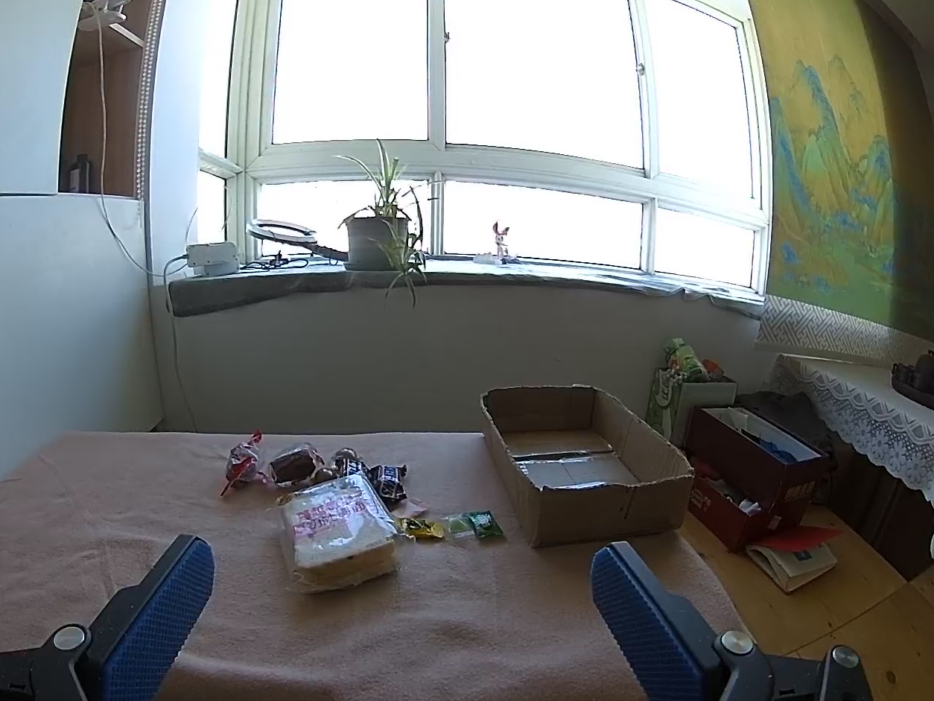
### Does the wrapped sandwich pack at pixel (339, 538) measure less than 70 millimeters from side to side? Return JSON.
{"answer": false}

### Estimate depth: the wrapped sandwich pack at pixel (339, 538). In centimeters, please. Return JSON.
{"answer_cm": 34.2}

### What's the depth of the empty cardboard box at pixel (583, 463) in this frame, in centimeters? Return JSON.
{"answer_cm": 51.5}

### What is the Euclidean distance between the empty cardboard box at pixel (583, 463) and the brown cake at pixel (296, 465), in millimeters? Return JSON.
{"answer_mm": 330}

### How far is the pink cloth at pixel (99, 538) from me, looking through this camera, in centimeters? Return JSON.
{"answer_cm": 36.2}

